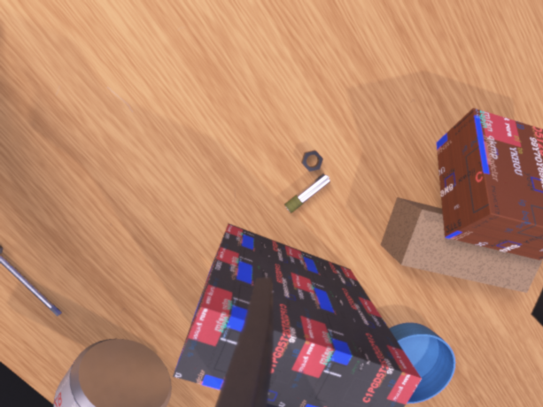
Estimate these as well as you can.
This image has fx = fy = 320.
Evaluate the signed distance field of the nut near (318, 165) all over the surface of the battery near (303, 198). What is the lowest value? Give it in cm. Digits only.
0.5
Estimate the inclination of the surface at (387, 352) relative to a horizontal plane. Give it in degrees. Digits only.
90
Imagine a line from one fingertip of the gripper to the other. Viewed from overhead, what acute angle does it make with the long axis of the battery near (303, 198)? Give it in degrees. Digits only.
37
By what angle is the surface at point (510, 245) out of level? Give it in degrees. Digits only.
50
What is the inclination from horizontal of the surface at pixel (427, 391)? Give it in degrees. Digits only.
85
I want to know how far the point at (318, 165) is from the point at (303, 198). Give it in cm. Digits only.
3.1
